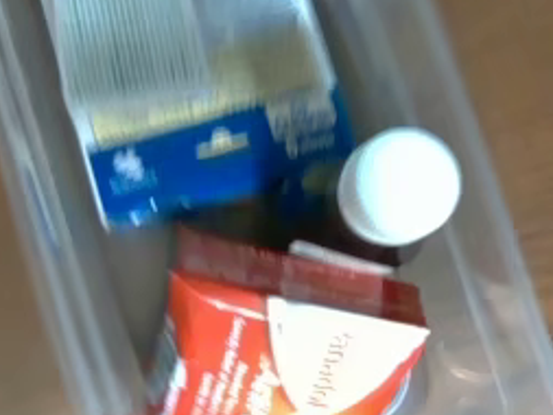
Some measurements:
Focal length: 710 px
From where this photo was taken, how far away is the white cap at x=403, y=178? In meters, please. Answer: 0.191 meters
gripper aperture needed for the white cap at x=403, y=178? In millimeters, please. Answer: 34 millimeters
